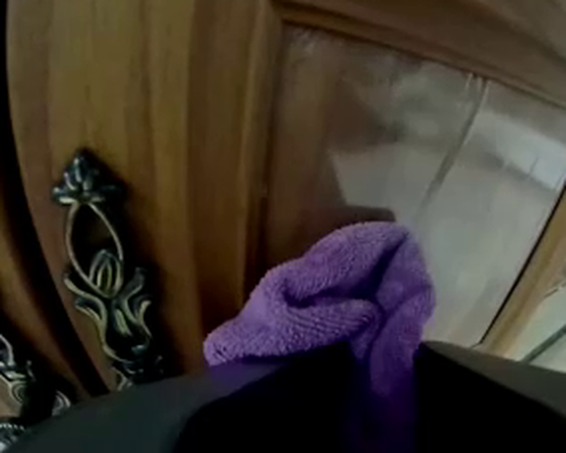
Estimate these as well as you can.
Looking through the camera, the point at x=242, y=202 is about 7.1 cm away.
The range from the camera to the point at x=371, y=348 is 9.0 cm.
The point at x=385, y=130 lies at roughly 7.3 cm from the camera.
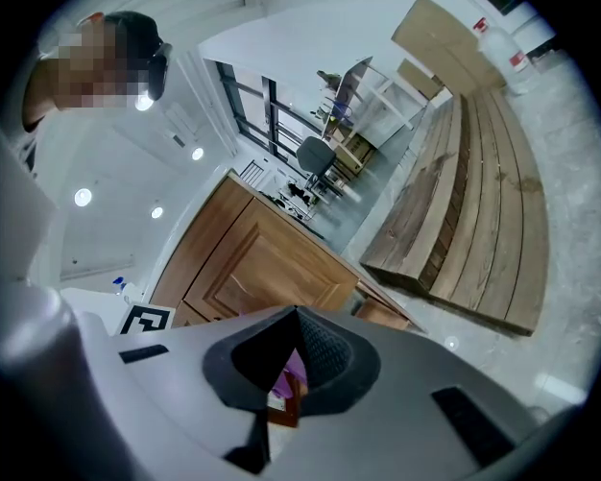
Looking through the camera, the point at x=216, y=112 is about 345.6 cm away.
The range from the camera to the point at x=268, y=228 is 27.3 cm.
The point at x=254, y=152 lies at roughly 516.3 cm from the camera.
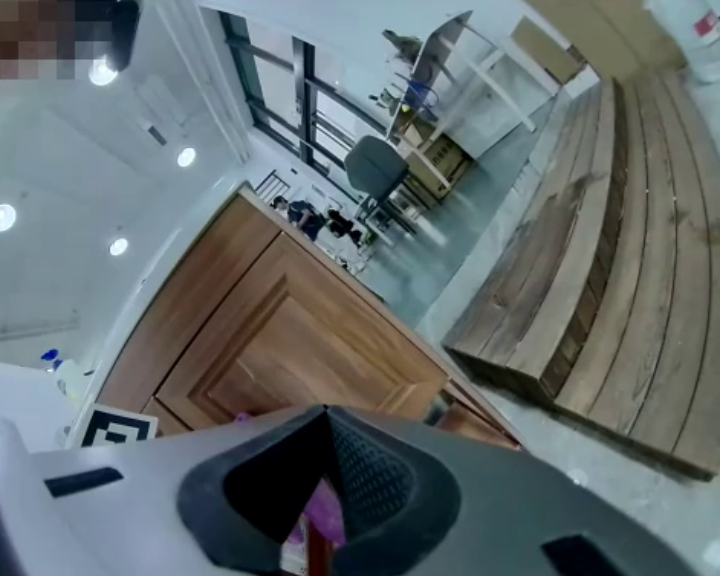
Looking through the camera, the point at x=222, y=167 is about 517.7 cm away.
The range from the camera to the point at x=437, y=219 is 158.1 cm.
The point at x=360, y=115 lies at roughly 289.4 cm from the camera.
